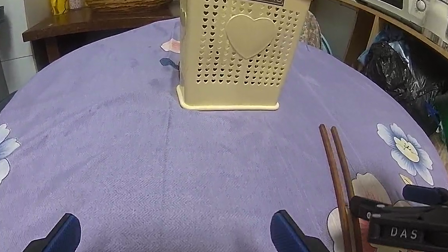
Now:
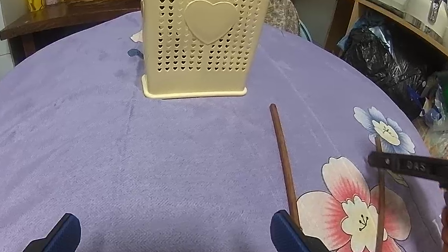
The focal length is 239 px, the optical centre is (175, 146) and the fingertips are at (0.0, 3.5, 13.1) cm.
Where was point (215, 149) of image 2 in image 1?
[253, 163]
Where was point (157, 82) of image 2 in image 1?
[194, 94]
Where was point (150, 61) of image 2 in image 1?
[189, 73]
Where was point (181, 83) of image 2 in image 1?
[218, 96]
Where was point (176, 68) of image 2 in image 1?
[214, 81]
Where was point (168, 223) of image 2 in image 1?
[211, 235]
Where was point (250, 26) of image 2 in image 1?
[287, 43]
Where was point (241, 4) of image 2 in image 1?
[280, 21]
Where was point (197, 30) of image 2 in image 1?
[237, 44]
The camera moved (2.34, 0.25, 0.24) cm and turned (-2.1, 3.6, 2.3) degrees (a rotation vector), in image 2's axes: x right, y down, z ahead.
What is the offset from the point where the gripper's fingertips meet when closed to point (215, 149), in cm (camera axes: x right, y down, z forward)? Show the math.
Same point in image 1: (253, 163)
Lens distortion: too large to triangulate
Depth: about 22.0 cm
Right of the camera = (x - centre x) * depth / focal length = (215 - 175) * 22.0 / 239 = 3.7 cm
Down from the camera = (y - centre y) * depth / focal length = (149 - 146) * 22.0 / 239 = 0.3 cm
From the fingertips = (right, down, depth) - fingertips = (3.7, 0.3, 22.0) - (0.0, 3.5, 13.1) = (3.7, -3.2, 8.9) cm
Between the fingers? no
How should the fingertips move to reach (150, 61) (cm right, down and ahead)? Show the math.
Same point in image 1: (189, 73)
Lens distortion: too large to triangulate
Depth: about 24.3 cm
Right of the camera: about -2.7 cm
Down from the camera: about -9.0 cm
From the fingertips = (right, down, depth) - fingertips = (-2.7, -9.0, 24.3) - (0.0, 3.5, 13.1) = (-2.7, -12.5, 11.2) cm
Between the fingers? no
